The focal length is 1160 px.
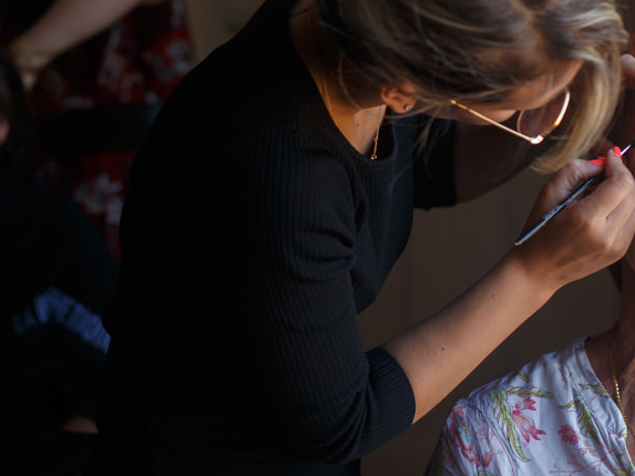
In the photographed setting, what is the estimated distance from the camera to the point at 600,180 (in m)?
1.17

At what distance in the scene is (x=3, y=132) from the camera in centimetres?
205

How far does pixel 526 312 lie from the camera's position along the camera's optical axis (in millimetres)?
1112

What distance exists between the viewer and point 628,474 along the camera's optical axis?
1237mm

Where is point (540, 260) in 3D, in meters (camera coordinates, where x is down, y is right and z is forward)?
(0.02, 0.21, 1.09)

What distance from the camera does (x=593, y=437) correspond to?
1.27 meters

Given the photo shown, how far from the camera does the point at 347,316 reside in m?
1.05

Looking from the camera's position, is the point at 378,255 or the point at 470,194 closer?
the point at 378,255

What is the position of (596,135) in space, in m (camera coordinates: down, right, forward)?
(-0.10, 0.26, 1.08)

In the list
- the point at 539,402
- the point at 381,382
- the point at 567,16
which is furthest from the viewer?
the point at 539,402

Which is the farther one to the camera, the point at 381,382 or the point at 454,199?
the point at 454,199

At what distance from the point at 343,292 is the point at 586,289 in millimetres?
2205

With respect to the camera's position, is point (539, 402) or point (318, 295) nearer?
point (318, 295)

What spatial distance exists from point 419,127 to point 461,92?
20.1 inches

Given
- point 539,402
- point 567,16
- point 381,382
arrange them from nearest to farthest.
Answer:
point 567,16, point 381,382, point 539,402

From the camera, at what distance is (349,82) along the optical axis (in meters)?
1.03

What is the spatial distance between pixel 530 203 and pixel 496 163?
1.74 m

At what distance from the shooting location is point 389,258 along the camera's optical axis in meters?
1.28

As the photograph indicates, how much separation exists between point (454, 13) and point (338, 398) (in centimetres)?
36

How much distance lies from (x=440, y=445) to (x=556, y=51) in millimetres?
530

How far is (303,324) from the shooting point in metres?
1.01

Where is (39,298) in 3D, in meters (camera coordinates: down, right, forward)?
(0.10, -0.44, 1.88)

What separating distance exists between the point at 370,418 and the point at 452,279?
7.29ft
